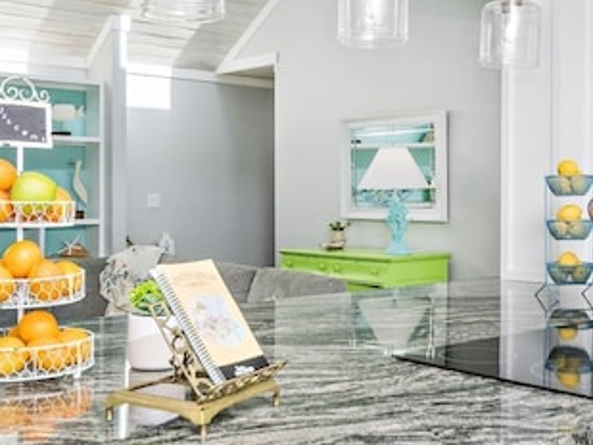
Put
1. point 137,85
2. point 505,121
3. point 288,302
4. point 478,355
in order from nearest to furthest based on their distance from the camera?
1. point 478,355
2. point 288,302
3. point 505,121
4. point 137,85

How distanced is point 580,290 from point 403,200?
2.43 meters

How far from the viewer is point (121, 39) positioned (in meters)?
6.31

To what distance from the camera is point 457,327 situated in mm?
2044

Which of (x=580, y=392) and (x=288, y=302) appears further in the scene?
(x=288, y=302)

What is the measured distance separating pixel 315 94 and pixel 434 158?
1.37m

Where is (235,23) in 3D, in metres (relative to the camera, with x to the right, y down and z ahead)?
(-0.48, -1.57, 6.64)

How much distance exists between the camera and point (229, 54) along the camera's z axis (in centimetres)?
708

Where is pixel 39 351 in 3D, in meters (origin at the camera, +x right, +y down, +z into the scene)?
(-0.44, 0.22, 1.50)

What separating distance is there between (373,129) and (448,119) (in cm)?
71

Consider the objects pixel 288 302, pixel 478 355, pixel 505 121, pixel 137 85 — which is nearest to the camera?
pixel 478 355

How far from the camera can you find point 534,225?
3402 mm

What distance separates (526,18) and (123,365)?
5.66ft

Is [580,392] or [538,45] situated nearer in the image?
[580,392]

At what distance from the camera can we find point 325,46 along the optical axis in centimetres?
588

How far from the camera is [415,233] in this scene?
16.8 ft

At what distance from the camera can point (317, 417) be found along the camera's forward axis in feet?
4.14

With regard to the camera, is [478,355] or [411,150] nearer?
[478,355]

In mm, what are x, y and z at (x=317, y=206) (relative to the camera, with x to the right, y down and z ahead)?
(157, -118, 5993)

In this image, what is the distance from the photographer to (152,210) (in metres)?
7.10

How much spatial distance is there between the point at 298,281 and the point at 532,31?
2069mm

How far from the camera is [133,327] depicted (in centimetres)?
159

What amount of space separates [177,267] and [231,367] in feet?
0.58
